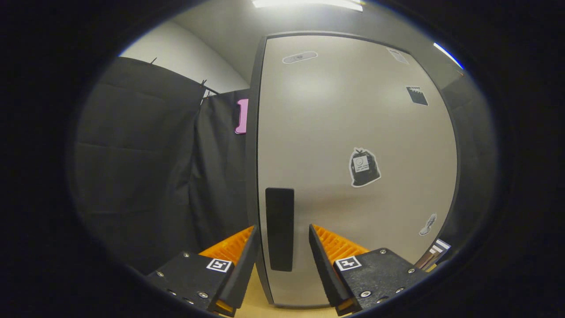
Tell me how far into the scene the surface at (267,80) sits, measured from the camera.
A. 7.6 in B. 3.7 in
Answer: A
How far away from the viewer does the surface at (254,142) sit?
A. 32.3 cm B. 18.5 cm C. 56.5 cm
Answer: B
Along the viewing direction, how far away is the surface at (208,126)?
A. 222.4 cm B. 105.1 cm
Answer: B
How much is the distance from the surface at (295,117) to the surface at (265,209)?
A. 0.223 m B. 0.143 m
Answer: B
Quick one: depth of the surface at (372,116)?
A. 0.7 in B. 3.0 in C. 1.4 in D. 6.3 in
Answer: D
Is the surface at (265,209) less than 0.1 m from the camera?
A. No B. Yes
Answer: A
